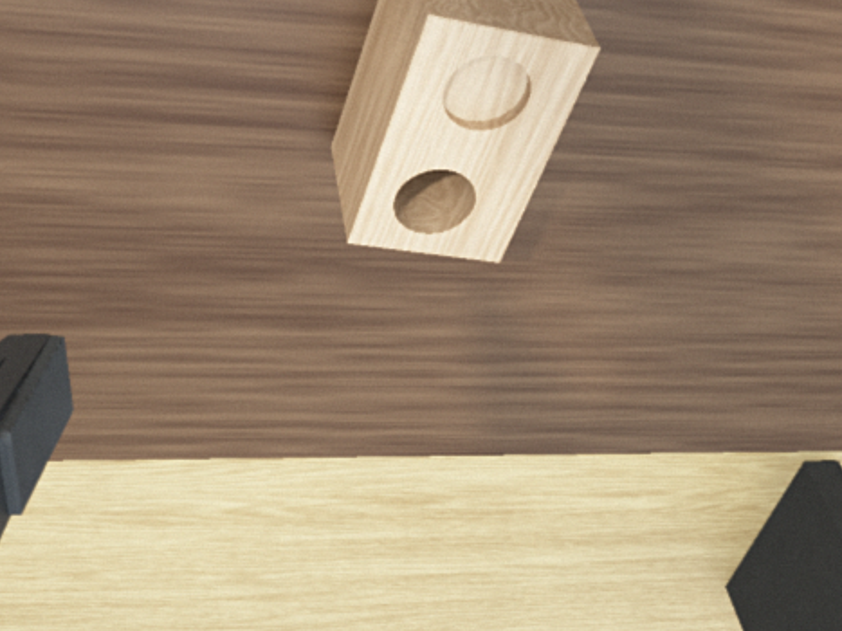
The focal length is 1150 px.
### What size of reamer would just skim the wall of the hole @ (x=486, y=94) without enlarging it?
2.5 cm

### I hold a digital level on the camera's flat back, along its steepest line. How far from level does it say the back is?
46 degrees

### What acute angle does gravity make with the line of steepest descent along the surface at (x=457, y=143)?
90 degrees

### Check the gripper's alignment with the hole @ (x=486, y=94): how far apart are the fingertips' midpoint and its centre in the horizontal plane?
9.0 cm

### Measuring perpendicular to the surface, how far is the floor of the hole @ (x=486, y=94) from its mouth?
0.5 cm

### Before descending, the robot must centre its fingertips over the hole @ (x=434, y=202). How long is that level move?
12.1 cm

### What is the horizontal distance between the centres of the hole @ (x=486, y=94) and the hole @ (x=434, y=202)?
4.0 cm

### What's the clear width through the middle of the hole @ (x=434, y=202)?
2.5 cm

